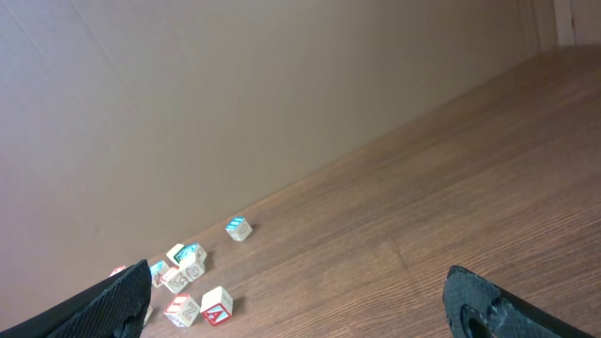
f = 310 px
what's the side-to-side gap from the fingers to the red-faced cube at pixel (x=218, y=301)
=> Left by 10.0 centimeters
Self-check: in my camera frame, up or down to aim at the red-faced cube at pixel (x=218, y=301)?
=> Down
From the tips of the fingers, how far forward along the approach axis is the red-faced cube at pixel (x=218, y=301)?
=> 20.2 centimeters
